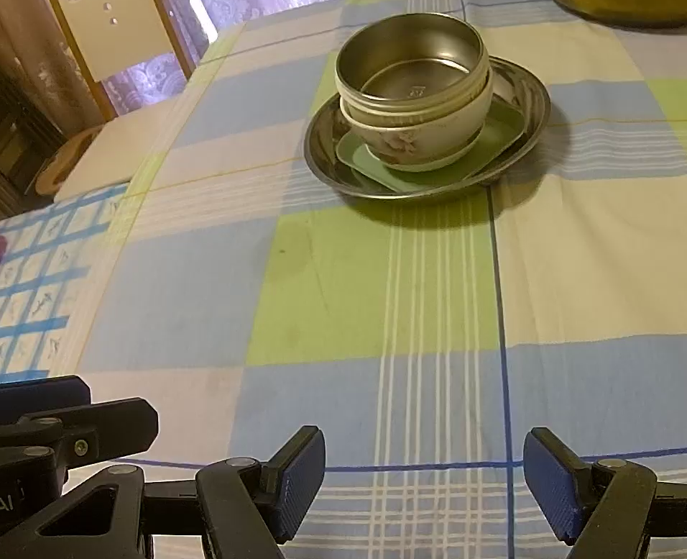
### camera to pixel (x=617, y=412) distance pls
Its depth is about 26.7 cm.

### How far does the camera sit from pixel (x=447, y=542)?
I'd say 25.6 cm.

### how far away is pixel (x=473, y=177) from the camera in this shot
Roughly 37.3 cm.

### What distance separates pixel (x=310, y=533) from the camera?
Close to 28.3 cm.

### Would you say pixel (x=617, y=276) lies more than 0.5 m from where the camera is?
No

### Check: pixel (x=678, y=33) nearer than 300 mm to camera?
No

